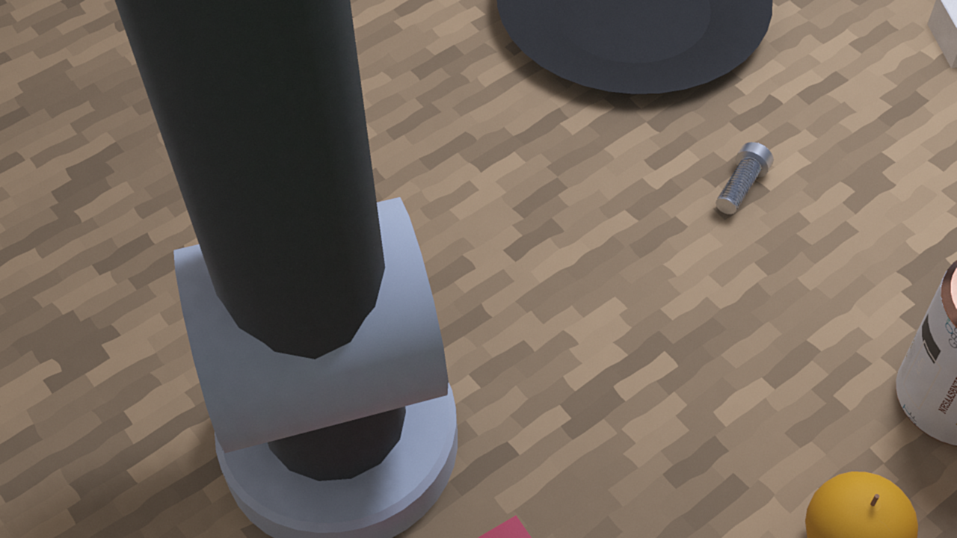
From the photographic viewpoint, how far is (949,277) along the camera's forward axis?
2.276ft

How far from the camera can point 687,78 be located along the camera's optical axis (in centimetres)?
91.9

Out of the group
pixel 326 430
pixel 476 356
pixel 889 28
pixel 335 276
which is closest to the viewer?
pixel 335 276

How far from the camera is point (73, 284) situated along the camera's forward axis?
83.9 cm

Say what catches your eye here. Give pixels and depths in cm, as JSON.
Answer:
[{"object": "bolt", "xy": [744, 175], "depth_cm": 85.8}]

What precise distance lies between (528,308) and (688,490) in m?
0.162

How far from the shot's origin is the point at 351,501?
0.702 m

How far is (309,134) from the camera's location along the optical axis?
1.553 feet

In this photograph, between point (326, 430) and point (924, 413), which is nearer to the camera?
point (326, 430)

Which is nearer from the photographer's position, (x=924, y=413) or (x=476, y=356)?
(x=924, y=413)

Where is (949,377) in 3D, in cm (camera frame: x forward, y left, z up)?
(70.5, -26.9, -6.2)

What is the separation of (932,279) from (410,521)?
0.385m

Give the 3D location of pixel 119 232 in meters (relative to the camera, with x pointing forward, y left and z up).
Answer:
(0.865, 0.251, 0.025)

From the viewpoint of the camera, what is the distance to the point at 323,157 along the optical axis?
0.489 metres

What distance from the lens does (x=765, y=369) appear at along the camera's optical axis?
2.584 feet

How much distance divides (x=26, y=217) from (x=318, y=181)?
45.6 cm

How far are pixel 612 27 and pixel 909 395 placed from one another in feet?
1.245

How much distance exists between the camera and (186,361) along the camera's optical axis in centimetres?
80.1
